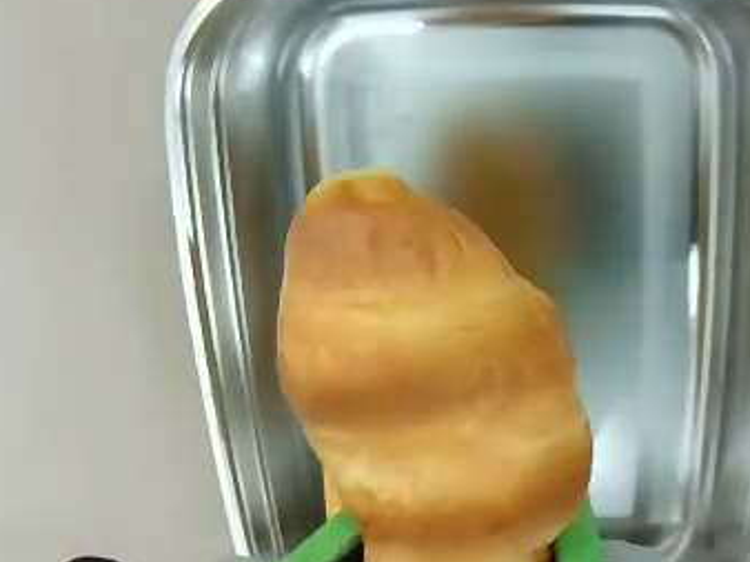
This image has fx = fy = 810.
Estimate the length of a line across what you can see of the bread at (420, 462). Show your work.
Real size ≈ 3.9 cm
Edge pixels: (326, 481), (588, 431)
Size in pixels = √((588 - 326)² + (481 - 431)²) = 267 px
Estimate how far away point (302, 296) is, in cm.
11.3
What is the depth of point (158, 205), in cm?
21.5
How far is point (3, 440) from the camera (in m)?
0.251
